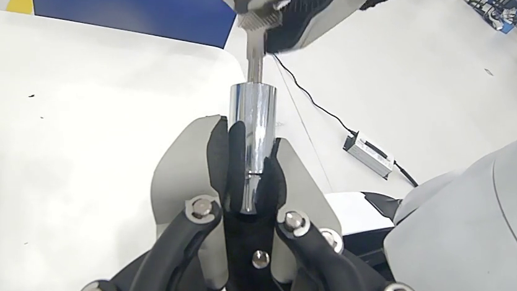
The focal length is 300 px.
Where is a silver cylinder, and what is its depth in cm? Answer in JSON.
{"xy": [252, 103], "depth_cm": 11.4}
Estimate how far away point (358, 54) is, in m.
2.420
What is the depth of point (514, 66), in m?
4.508
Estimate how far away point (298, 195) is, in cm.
9.7
